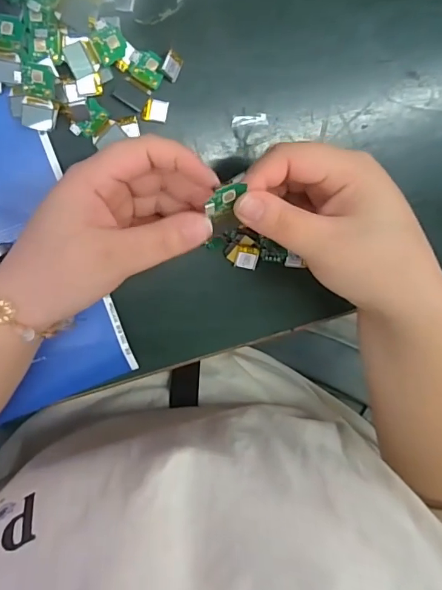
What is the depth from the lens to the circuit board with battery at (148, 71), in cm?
30.5
